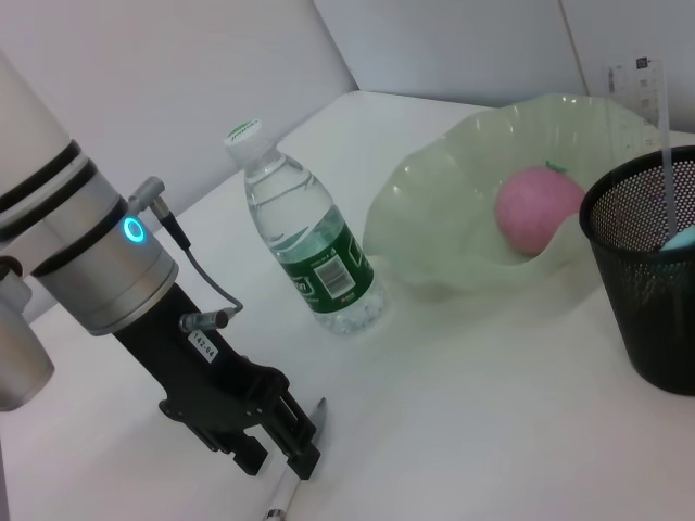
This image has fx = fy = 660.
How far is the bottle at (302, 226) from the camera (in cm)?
49.9
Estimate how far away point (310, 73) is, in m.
0.912
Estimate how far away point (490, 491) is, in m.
0.359
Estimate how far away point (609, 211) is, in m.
0.349
